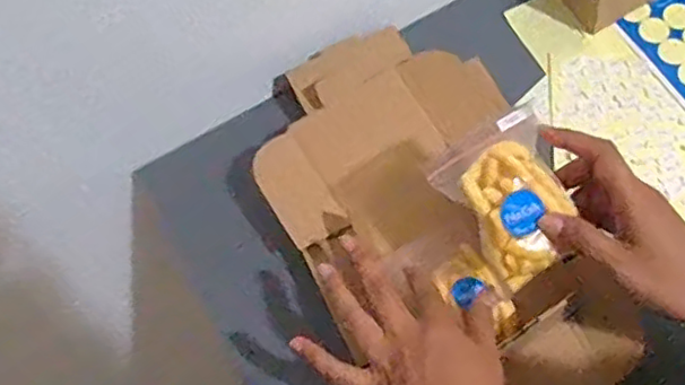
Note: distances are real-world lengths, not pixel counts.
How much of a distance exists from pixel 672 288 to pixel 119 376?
2.807ft

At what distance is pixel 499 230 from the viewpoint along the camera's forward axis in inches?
17.59

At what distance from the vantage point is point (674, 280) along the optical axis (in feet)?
1.297

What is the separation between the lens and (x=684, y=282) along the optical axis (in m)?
0.394

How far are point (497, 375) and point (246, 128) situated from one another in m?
0.395

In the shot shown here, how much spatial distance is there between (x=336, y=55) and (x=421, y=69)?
74mm

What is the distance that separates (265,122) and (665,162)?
15.38 inches

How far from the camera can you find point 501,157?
0.450m

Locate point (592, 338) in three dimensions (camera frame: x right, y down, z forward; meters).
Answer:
(0.191, 0.112, 0.510)

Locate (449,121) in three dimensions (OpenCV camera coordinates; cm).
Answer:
(9.5, -6.1, 60.6)

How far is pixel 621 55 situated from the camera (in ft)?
2.044

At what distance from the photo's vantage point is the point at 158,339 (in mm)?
1068

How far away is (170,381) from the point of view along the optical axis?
3.632ft

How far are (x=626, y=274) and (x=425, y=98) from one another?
265 mm

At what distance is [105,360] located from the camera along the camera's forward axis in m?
1.055

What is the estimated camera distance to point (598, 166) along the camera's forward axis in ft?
1.383

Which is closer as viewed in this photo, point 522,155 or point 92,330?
point 522,155

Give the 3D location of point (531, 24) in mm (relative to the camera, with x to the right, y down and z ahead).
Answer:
(183, -162, 657)

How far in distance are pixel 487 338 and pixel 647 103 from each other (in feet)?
0.944
